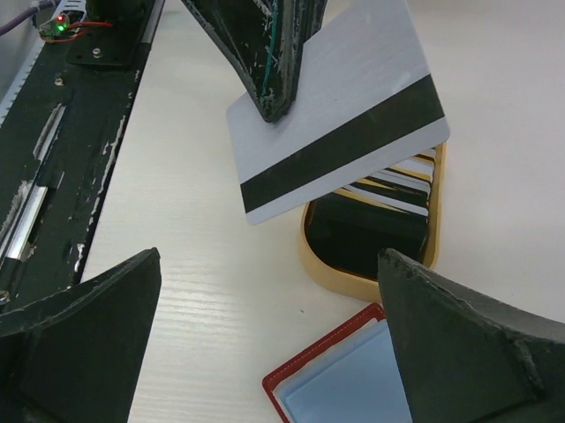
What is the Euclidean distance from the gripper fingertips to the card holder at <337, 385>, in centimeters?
The gap is 15.2 centimeters.
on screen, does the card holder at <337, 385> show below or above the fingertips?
The card holder at <337, 385> appears below the fingertips in the shot.
